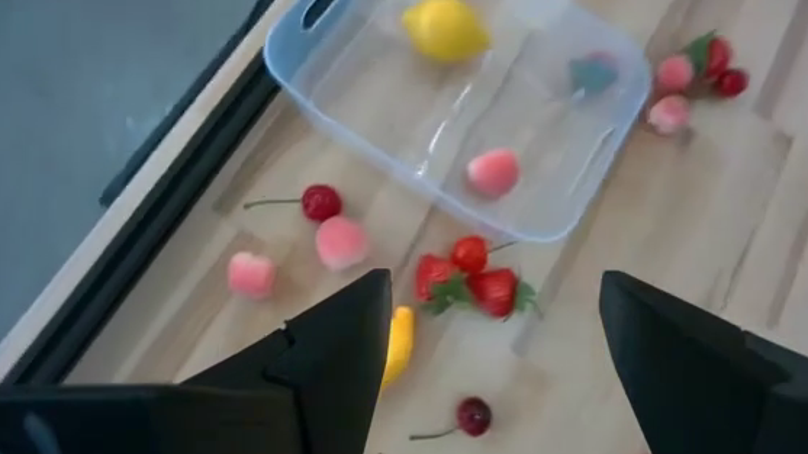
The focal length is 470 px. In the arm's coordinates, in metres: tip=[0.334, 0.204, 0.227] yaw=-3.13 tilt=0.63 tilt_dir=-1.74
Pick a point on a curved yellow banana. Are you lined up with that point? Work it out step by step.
Curved yellow banana: at (404, 319)
Where the gripper would land, going straight down: (430, 323)
Offset right in the picture ≈ -0.017 m
Offset up in the picture ≈ 0.002 m
Picture right, in the arm's axes = (cos(yaw), sin(yaw)) = (cos(-3.13), sin(-3.13)) = (-1.000, -0.012)
Picture up, in the arm's axes = (-sin(yaw), cos(yaw)) = (0.012, -1.000)
Move = offset right · picture right + offset up · picture up = -0.017 · (-1.000, -0.012) + 0.002 · (0.012, -1.000) = (0.017, -0.002) m
Goal = tip + move = (0.334, 0.204) + (0.017, -0.002) = (0.351, 0.202) m
Length of the move = √(0.017² + (-0.002)²) = 0.017 m
Lined up (within 0.02 m)? 0.017 < 0.02, so yes
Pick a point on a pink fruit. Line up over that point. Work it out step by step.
Pink fruit: at (343, 247)
Where the gripper would land, going straight down: (430, 323)
Offset right in the picture ≈ -0.055 m
Offset up in the picture ≈ 0.045 m
Picture right, in the arm's axes = (cos(yaw), sin(yaw)) = (cos(-3.13), sin(-3.13)) = (-1.000, -0.012)
Picture up, in the arm's axes = (-sin(yaw), cos(yaw)) = (0.012, -1.000)
Move = offset right · picture right + offset up · picture up = -0.055 · (-1.000, -0.012) + 0.045 · (0.012, -1.000) = (0.056, -0.044) m
Goal = tip + move = (0.334, 0.204) + (0.056, -0.044) = (0.390, 0.160) m
Length of the move = √(0.056² + (-0.044)²) = 0.071 m
Lined up before moving (within 0.02 m)? 0.071 ≥ 0.02, so no
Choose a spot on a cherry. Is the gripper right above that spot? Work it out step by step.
Cherry: at (475, 414)
Where the gripper would land, going straight down: (430, 323)
Offset right in the picture ≈ 0.027 m
Offset up in the picture ≈ -0.055 m
Picture right, in the arm's axes = (cos(yaw), sin(yaw)) = (cos(-3.13), sin(-3.13)) = (-1.000, -0.012)
Picture up, in the arm's axes = (-sin(yaw), cos(yaw)) = (0.012, -1.000)
Move = offset right · picture right + offset up · picture up = 0.027 · (-1.000, -0.012) + (-0.055) · (0.012, -1.000) = (-0.028, 0.055) m
Goal = tip + move = (0.334, 0.204) + (-0.028, 0.055) = (0.306, 0.259) m
Length of the move = √((-0.028)² + 0.055²) = 0.062 m
Lined up (within 0.02 m)? 0.062 ≥ 0.02, so no
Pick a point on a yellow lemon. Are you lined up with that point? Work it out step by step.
Yellow lemon: at (443, 23)
Where the gripper would land, going straight down: (430, 323)
Offset right in the picture ≈ 0.003 m
Offset up in the picture ≈ 0.190 m
Picture right, in the arm's axes = (cos(yaw), sin(yaw)) = (cos(-3.13), sin(-3.13)) = (-1.000, -0.012)
Picture up, in the arm's axes = (-sin(yaw), cos(yaw)) = (0.012, -1.000)
Move = offset right · picture right + offset up · picture up = 0.003 · (-1.000, -0.012) + 0.190 · (0.012, -1.000) = (-0.001, -0.190) m
Goal = tip + move = (0.334, 0.204) + (-0.001, -0.190) = (0.333, 0.014) m
Length of the move = √((-0.001)² + (-0.190)²) = 0.190 m
Lined up (within 0.02 m)? 0.190 ≥ 0.02, so no
